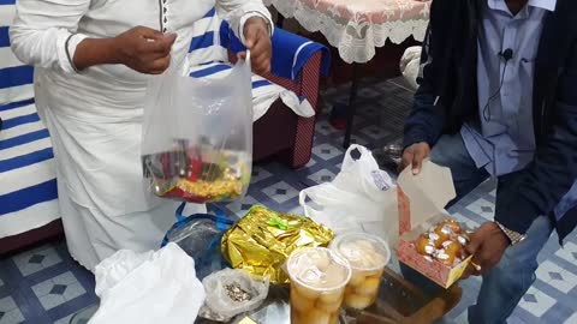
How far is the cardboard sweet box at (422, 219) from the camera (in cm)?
115.3
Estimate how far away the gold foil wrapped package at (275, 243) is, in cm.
117.0
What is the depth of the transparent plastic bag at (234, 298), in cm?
105.9
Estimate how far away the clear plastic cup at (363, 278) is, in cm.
109.4
